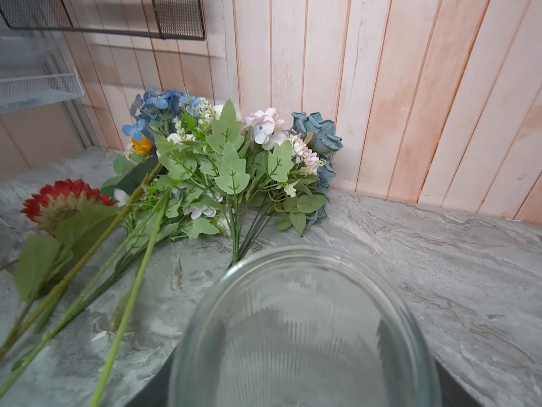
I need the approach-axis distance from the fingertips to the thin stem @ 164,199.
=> 252mm
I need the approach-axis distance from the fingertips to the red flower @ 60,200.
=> 231mm
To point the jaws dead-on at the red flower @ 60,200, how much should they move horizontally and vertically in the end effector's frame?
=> left: 337mm, down: 61mm
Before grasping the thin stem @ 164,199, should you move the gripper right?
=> no
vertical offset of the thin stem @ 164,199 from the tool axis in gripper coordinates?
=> down: 70mm
